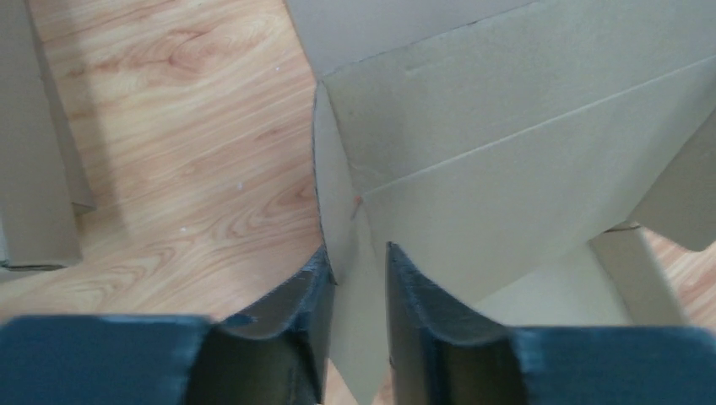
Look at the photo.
The camera sees pixel (74, 129) at a depth of 32.9 cm.
The camera is separated from pixel (516, 135) by 17.8 cm.
In camera coordinates, pixel (304, 21) has a depth of 37.7 cm.
